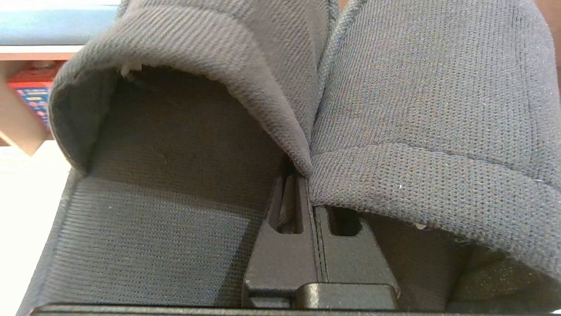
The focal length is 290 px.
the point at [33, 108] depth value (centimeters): 79.8
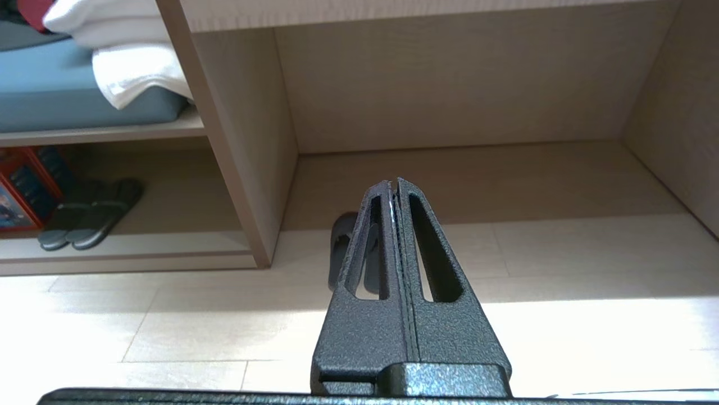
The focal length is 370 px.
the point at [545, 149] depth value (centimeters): 126.6
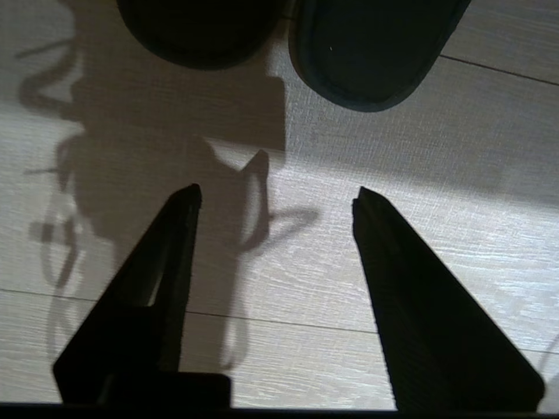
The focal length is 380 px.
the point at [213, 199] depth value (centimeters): 23.1
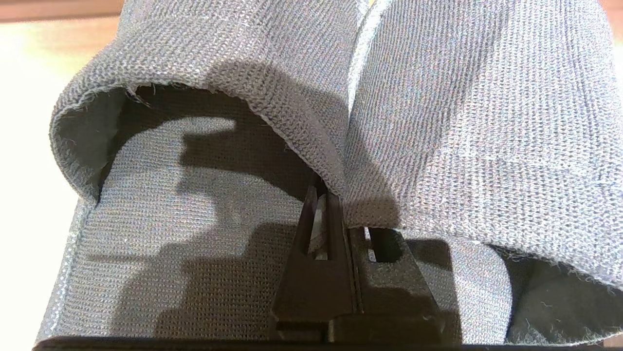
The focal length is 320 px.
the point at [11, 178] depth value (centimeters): 62.3
